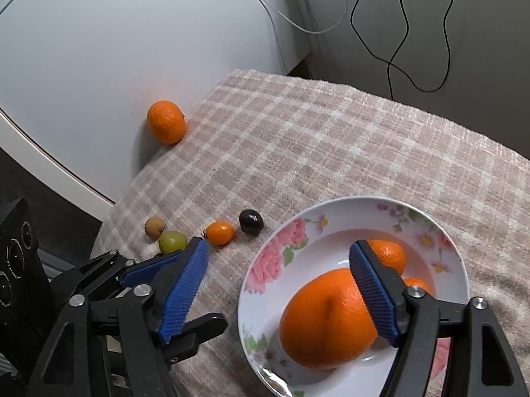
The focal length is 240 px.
Pushed sideways the short way to the frame's border, which border does the green grape @ (172, 241) hit, left or right?
a. right b. left
-> b.
Assuming the dark plum and the big orange @ (326, 319) were identical in real size, which would cover fewer pixels, the big orange @ (326, 319) or the dark plum?
a. the big orange b. the dark plum
-> b.
Sweeping a ruler's edge bottom-to-top across the picture, which object does it meet first, the kumquat or the big orange @ (326, 319)?
a. the big orange b. the kumquat
-> a.
For the tangerine @ (166, 121) and the dark plum to be equally far from the camera by moving only the dark plum, should the dark plum go toward the camera or away from the camera?
a. away from the camera b. toward the camera
-> a.
